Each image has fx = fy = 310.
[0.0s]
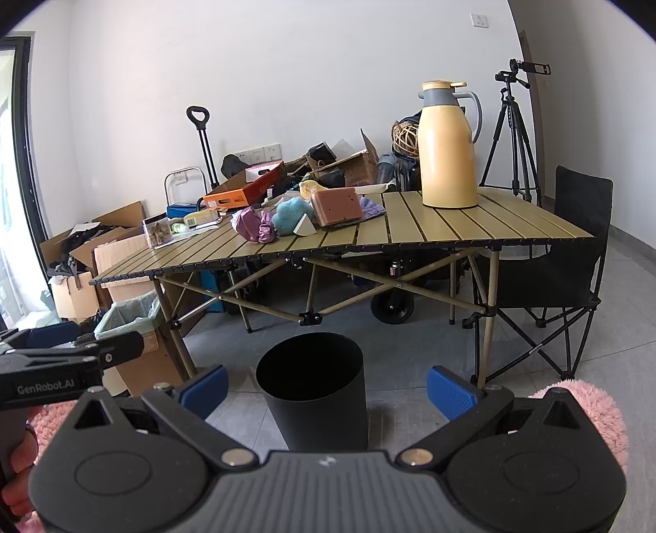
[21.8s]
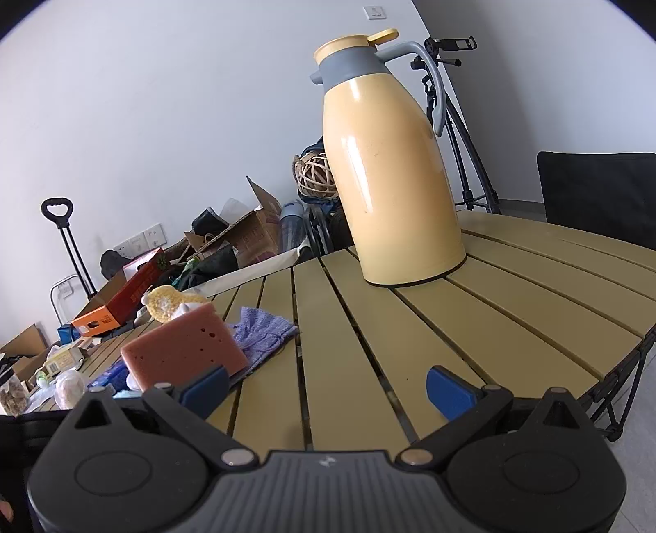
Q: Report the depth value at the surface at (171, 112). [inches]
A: 37.4 inches
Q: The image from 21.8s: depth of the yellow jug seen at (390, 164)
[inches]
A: 11.7 inches
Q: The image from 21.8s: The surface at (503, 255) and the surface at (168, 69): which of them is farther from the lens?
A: The surface at (168, 69)
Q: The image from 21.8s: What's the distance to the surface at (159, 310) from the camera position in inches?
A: 15.4 inches
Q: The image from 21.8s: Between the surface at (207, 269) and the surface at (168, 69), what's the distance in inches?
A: 39.6 inches
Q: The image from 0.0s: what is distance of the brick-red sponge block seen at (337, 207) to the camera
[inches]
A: 23.4 inches
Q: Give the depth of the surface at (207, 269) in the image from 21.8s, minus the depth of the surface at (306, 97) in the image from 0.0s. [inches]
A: -25.5 inches
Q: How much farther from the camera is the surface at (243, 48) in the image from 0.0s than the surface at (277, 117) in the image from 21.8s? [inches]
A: 6.5 inches
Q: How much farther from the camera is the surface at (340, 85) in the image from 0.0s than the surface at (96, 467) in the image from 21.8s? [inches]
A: 48.2 inches
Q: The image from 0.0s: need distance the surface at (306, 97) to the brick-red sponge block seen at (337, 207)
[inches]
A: 43.5 inches
